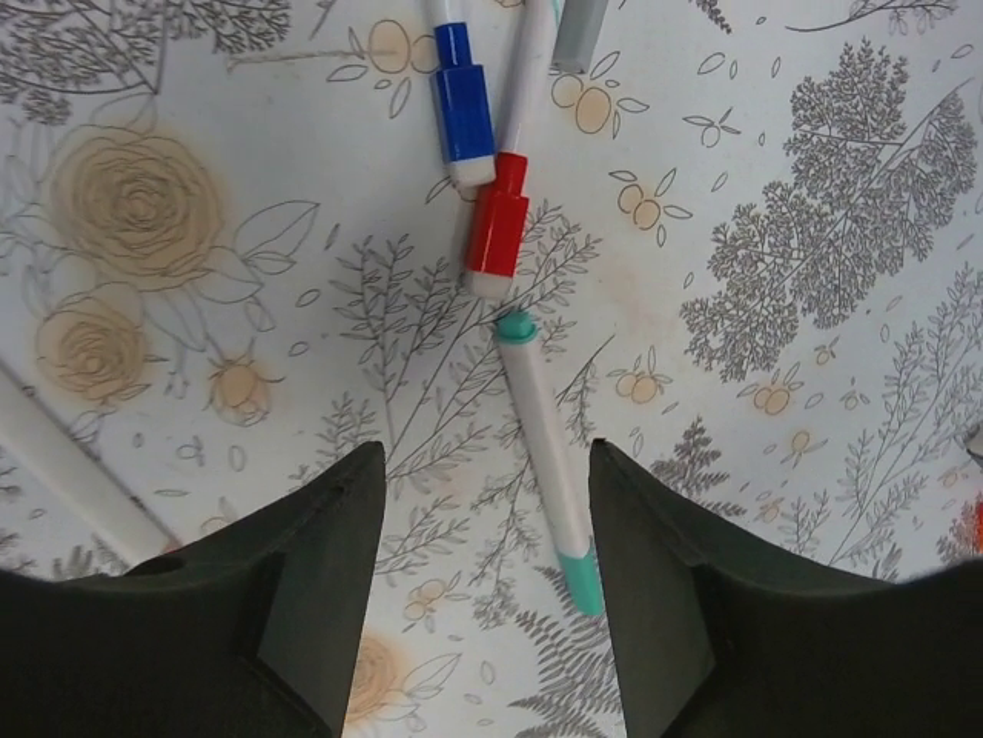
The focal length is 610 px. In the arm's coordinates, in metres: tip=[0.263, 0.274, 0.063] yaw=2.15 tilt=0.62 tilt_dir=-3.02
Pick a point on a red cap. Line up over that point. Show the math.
Red cap: pixel (496, 231)
Spot straight below the gripper: (442, 388)
Gap right in the picture ~ 0.013 m
Gap up in the picture ~ 0.050 m
Picture right, in the arm's axes = (cos(yaw), sin(yaw)) = (cos(2.15), sin(2.15)) = (-0.547, 0.837)
Picture up, in the arm's axes = (-sin(yaw), cos(yaw)) = (-0.837, -0.547)
Move = gap right * picture right + gap up * picture up = 0.013 * (-0.547, 0.837) + 0.050 * (-0.837, -0.547) = (-0.049, -0.016) m
Goal = tip + move = (0.263, 0.274) + (-0.049, -0.016) = (0.214, 0.258) m
Length of the move = sqrt((-0.049)**2 + (-0.016)**2) = 0.052 m
Already lined up (within 0.02 m)? 0.052 >= 0.02, so no
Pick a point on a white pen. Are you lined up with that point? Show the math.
White pen: pixel (533, 398)
Spot straight below the gripper: (442, 388)
Gap right in the picture ~ 0.029 m
Gap up in the picture ~ -0.005 m
Picture right, in the arm's axes = (cos(yaw), sin(yaw)) = (cos(2.15), sin(2.15)) = (-0.547, 0.837)
Picture up, in the arm's axes = (-sin(yaw), cos(yaw)) = (-0.837, -0.547)
Move = gap right * picture right + gap up * picture up = 0.029 * (-0.547, 0.837) + (-0.005) * (-0.837, -0.547) = (-0.012, 0.027) m
Goal = tip + move = (0.263, 0.274) + (-0.012, 0.027) = (0.251, 0.301) m
Length of the move = sqrt((-0.012)**2 + 0.027**2) = 0.030 m
Lined up (within 0.02 m)? 0.030 >= 0.02, so no
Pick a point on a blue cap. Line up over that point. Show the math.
Blue cap: pixel (458, 80)
Spot straight below the gripper: (442, 388)
Gap right in the picture ~ 0.004 m
Gap up in the picture ~ 0.088 m
Picture right, in the arm's axes = (cos(yaw), sin(yaw)) = (cos(2.15), sin(2.15)) = (-0.547, 0.837)
Picture up, in the arm's axes = (-sin(yaw), cos(yaw)) = (-0.837, -0.547)
Move = gap right * picture right + gap up * picture up = 0.004 * (-0.547, 0.837) + 0.088 * (-0.837, -0.547) = (-0.076, -0.045) m
Goal = tip + move = (0.263, 0.274) + (-0.076, -0.045) = (0.187, 0.229) m
Length of the move = sqrt((-0.076)**2 + (-0.045)**2) = 0.088 m
Already lined up (within 0.02 m)? 0.088 >= 0.02, so no
